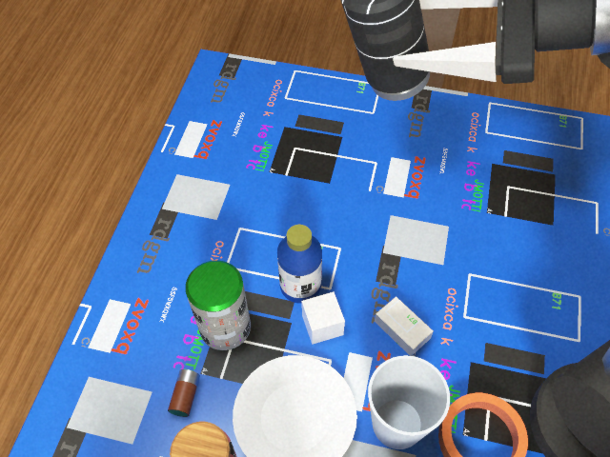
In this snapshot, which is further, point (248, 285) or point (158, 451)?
point (248, 285)

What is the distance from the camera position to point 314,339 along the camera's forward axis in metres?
0.818

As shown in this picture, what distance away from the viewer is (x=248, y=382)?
0.786 m

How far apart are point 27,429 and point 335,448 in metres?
0.367

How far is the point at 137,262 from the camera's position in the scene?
89.7 centimetres

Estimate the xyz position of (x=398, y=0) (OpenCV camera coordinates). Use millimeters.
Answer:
(94, -228, 650)

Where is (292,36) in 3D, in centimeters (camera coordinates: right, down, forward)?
(-4.3, -64.1, 217.2)

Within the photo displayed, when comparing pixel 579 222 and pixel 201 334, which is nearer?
pixel 201 334

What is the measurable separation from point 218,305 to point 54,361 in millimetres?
252

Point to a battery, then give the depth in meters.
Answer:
(184, 393), 0.770 meters

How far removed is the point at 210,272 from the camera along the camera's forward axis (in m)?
0.748

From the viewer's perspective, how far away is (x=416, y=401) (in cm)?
76.5

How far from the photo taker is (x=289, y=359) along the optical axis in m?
0.801

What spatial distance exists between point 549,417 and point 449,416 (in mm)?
112

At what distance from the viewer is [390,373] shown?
2.383 ft

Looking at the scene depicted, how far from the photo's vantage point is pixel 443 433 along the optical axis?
74.4 centimetres

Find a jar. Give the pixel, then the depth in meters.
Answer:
[387,41], 0.688 meters

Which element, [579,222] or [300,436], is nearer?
[300,436]

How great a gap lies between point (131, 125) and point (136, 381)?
4.274ft
